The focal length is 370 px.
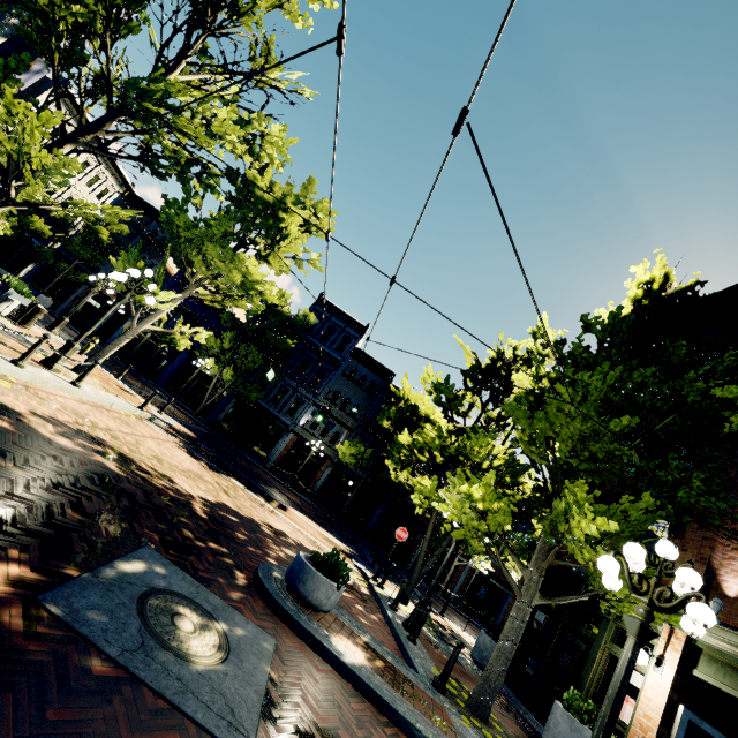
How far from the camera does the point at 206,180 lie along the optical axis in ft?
32.1

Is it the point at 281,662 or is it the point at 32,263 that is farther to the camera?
the point at 32,263

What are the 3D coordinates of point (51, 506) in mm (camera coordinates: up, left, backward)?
(-1549, 3572, -4148)

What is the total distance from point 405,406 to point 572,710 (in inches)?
733

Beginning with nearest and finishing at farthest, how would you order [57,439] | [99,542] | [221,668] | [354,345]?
1. [221,668]
2. [99,542]
3. [57,439]
4. [354,345]

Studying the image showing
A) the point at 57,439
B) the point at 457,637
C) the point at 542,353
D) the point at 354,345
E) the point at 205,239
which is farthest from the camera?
the point at 354,345

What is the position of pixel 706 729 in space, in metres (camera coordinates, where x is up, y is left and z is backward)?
(-6.72, -6.29, -6.88)

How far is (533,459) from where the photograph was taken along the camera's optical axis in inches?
343

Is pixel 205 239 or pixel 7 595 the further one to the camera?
pixel 205 239

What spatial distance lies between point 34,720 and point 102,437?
6828 millimetres

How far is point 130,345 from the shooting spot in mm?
29453

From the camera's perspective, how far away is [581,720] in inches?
306

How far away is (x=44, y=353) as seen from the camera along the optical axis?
11.0 metres

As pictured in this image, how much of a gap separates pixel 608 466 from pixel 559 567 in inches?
255

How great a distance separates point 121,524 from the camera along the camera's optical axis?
16.0 feet

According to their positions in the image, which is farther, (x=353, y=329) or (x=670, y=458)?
(x=353, y=329)

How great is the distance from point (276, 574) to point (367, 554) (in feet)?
50.4

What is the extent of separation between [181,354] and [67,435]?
25.1 meters

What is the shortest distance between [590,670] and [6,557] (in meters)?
11.7

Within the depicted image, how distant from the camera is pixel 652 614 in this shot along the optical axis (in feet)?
14.7

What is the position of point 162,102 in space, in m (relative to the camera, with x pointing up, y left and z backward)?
(4.84, 3.76, -6.70)

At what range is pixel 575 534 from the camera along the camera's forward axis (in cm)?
615

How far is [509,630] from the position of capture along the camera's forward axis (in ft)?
23.5
